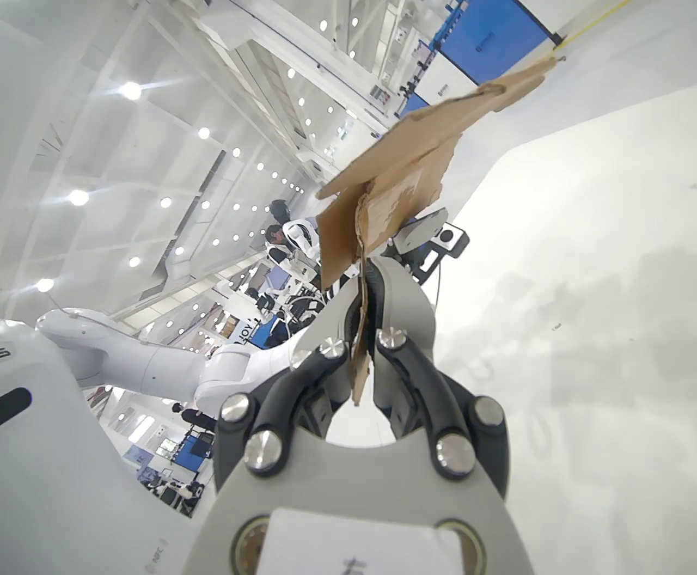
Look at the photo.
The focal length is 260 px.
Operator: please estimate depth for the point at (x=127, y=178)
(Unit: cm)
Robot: Estimated at 413.9 cm.
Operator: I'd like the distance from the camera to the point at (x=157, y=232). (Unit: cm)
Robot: About 516.7 cm from the camera.
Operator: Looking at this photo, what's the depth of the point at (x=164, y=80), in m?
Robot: That's 3.889 m.
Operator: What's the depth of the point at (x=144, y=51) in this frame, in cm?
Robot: Approximately 342.8 cm.
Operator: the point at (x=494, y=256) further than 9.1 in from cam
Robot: yep
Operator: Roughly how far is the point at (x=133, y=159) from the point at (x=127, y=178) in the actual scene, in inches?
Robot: It comes to 13.3 in.
